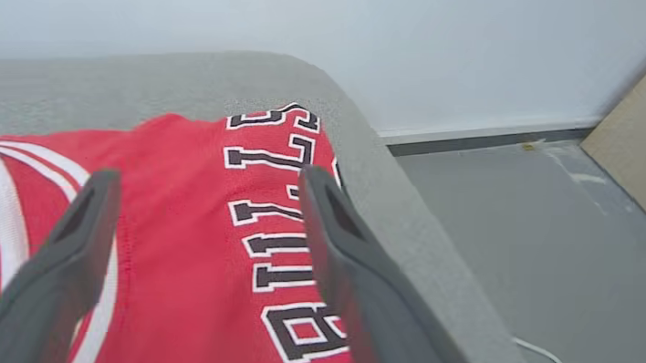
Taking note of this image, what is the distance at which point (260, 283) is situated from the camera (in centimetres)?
20.0

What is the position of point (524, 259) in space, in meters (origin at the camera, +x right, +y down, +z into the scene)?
(0.408, 0.160, 1.040)

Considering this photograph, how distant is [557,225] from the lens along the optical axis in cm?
114.1

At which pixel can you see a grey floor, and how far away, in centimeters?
[553,263], 106.0 centimeters

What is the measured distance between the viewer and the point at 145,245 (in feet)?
0.623

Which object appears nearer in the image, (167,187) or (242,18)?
(167,187)

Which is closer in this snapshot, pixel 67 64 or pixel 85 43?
pixel 67 64

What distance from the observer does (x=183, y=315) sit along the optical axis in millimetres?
179

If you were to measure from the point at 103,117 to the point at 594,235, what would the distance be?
1.149 m

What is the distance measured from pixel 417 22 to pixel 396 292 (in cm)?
64.8

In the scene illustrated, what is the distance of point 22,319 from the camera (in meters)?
0.060

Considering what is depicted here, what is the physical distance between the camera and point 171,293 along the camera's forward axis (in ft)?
0.598

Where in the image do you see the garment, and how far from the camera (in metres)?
(188, 282), 0.187 metres

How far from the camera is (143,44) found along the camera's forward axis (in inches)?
19.84

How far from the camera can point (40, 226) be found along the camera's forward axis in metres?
0.184

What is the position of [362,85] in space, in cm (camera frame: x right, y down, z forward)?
(5.8, -15.0, 71.4)

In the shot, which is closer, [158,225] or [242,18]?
[158,225]

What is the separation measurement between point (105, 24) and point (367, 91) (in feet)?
1.336

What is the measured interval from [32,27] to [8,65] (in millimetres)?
135
